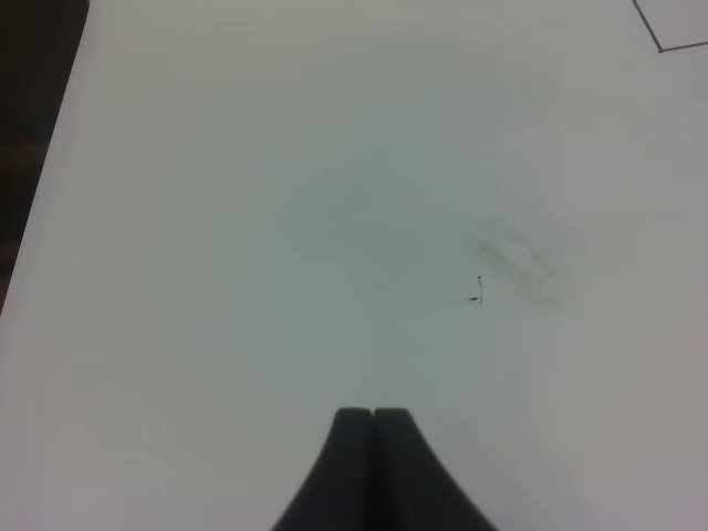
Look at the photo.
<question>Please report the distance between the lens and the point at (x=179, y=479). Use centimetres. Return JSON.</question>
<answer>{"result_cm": 34.4}</answer>
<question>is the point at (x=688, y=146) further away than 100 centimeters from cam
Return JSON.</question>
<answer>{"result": false}</answer>
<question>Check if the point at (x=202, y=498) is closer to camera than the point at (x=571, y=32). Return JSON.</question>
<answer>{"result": true}</answer>
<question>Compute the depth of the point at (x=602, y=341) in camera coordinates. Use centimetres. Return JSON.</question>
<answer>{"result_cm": 35.7}</answer>
